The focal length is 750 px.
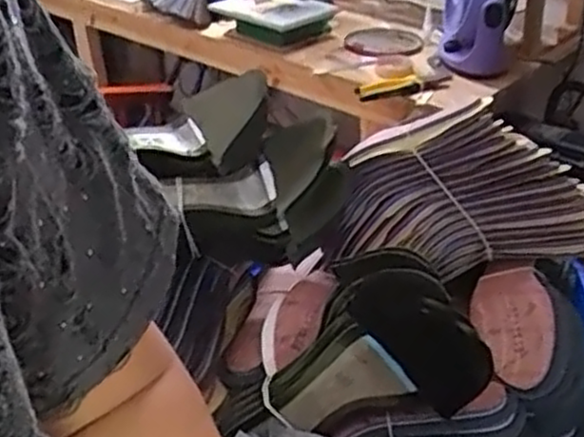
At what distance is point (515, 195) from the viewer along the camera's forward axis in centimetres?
78.9

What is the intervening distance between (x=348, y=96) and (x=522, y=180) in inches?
34.82

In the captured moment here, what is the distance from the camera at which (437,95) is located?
153.8 centimetres

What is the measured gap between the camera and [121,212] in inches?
11.17

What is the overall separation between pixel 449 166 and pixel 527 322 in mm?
187

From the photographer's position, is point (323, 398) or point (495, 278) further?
point (495, 278)

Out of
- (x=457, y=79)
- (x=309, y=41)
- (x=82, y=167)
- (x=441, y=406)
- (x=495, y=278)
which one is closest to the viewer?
(x=82, y=167)

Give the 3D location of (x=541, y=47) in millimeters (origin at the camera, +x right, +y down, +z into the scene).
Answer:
(579, -397, 1721)

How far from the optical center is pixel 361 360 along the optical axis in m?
0.668

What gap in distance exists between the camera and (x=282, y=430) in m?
0.670

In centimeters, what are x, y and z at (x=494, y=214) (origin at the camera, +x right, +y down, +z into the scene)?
(21.8, -0.5, 80.1)

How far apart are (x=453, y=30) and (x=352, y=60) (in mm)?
236

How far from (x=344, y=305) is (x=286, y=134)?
22.7 centimetres

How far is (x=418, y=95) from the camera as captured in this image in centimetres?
152.5

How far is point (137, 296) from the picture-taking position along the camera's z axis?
0.956ft

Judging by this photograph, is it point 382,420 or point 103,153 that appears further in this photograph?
point 382,420

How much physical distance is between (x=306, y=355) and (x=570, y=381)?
0.795 feet

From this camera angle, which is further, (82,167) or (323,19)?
(323,19)

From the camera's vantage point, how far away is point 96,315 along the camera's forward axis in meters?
0.271

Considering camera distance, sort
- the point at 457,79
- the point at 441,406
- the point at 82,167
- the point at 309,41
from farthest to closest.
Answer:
the point at 309,41
the point at 457,79
the point at 441,406
the point at 82,167

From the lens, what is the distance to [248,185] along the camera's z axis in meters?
0.793

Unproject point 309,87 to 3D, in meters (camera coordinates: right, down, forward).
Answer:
(0.041, -0.302, 1.736)

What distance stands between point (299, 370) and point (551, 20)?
148.3 centimetres
